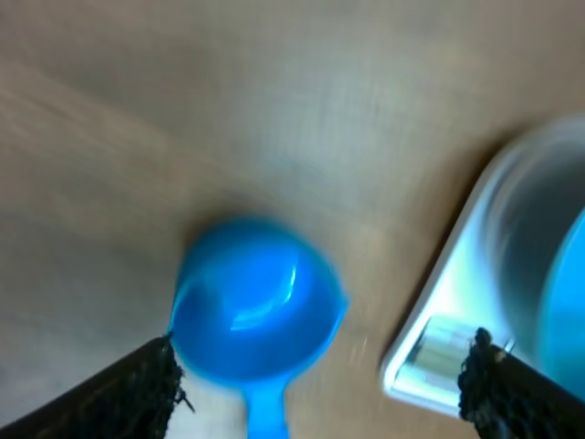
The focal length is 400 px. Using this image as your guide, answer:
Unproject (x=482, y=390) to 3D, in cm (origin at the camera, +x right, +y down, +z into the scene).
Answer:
(4.4, 4.0, 8.7)

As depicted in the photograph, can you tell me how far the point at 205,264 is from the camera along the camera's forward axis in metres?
0.234

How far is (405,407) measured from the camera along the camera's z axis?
0.292 metres

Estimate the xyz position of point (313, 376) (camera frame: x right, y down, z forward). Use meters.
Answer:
(0.015, 0.109, 0.275)

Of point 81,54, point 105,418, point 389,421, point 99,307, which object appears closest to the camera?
point 105,418

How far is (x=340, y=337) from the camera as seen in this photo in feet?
0.895

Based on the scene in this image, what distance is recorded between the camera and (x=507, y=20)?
253 mm

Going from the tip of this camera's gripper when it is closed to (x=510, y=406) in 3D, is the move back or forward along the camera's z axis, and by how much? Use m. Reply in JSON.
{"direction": "back", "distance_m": 0.021}

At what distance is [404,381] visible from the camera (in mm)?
270

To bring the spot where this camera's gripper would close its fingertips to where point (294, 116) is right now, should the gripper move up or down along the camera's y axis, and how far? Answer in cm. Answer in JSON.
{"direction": "up", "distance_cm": 9.7}

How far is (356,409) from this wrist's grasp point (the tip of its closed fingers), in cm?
22.0

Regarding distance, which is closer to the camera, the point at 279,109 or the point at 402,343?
the point at 279,109

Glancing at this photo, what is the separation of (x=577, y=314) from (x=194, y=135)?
28.2 cm

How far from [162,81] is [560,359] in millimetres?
307

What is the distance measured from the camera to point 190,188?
24.1 cm

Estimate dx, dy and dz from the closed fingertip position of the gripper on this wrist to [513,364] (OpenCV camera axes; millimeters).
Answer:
(37, -5, -19)

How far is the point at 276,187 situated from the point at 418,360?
0.503 feet

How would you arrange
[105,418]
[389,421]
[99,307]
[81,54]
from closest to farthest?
1. [105,418]
2. [81,54]
3. [99,307]
4. [389,421]

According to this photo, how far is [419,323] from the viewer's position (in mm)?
259

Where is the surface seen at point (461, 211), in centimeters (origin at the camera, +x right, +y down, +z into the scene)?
(12.0, -0.6, 27.1)

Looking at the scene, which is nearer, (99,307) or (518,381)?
(518,381)

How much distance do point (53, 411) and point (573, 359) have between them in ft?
0.991

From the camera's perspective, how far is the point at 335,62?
0.241m

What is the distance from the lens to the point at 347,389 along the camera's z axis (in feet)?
0.922

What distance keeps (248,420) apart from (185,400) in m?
0.043

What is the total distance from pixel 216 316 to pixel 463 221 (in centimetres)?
16.9

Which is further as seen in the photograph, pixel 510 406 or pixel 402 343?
pixel 402 343
